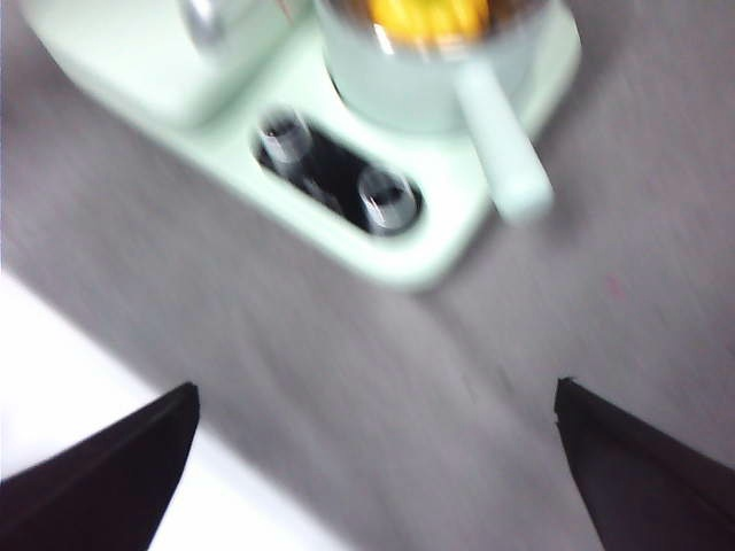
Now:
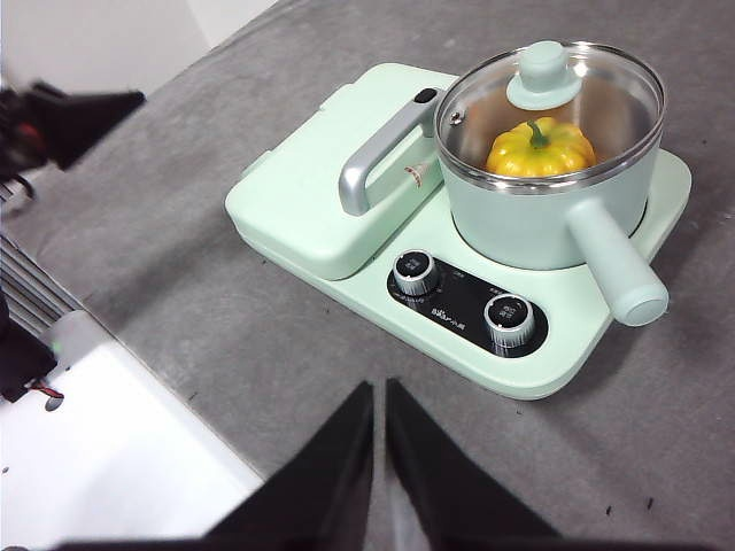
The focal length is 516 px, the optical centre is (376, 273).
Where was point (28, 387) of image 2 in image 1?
out of view
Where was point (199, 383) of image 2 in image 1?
[30, 255]
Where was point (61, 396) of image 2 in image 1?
out of view
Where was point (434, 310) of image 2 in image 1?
[306, 182]
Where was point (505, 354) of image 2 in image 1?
[382, 238]
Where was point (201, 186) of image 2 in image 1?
out of view
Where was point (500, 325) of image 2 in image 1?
[376, 204]
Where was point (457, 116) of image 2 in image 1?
out of view
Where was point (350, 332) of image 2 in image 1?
[214, 200]
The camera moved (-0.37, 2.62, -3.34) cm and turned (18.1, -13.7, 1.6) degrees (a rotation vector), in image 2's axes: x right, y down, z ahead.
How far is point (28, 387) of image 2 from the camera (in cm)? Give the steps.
Same point in image 1: out of view, so can't triangulate
Depth by eye ~ 52.3 cm
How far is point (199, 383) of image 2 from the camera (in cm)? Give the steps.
Same point in image 1: (30, 255)
Lens distortion: small
With the camera's turn undone = (30, 255) rotated by (-18.1, 13.7, -1.6) degrees = (180, 422)
Parallax in y = 422 - 383 = 39 px
Pixels from centre = 422 - 273 = 149 px
Depth = (focal length * move down - pixels from centre * move ahead) / parallax = (516 * 2.62 - 149 * (-3.34)) / 39 = (1351.92 - (-497.66)) / 39 = 1849.58 / 39 = 47.4 cm
